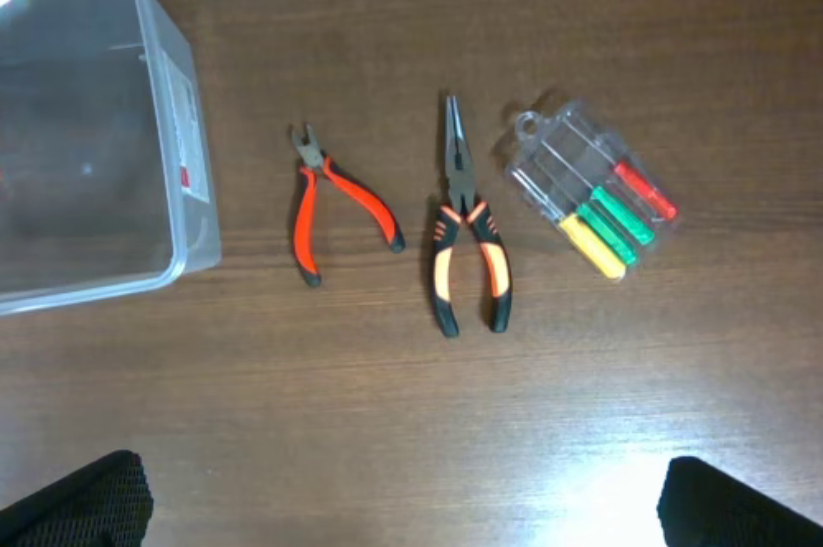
In camera coordinates, the pliers near column 319, row 163 has a depth of 37.5 centimeters.
With respect to the gripper tips, the lateral displacement of the pliers near column 319, row 163 is 6.2 centimeters to the left.
To reach the screwdriver pack near column 576, row 170, the hand has to go right.
